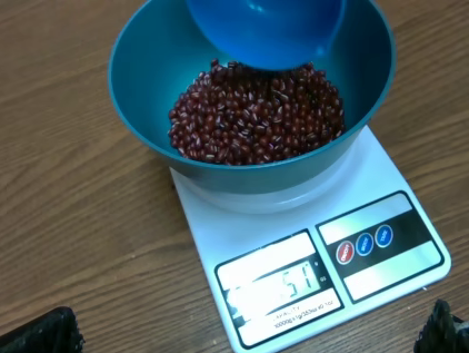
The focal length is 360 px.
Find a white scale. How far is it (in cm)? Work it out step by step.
Location: (318, 249)
Edge pixels: (205, 269), (415, 196)
Size in the image = √((415 − 205)² + (269 − 196)²) = 222 px
True size ≈ 15.0 cm
Depth = focal length × true size ÷ size in the image = 360 × 15.0 ÷ 222 = 24.3 cm
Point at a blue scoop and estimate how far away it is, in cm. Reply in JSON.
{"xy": [276, 33], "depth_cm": 23.4}
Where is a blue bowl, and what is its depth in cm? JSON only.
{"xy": [162, 50], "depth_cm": 25.6}
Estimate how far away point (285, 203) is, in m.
0.24
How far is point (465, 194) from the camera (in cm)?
26.7
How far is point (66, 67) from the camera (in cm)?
36.6
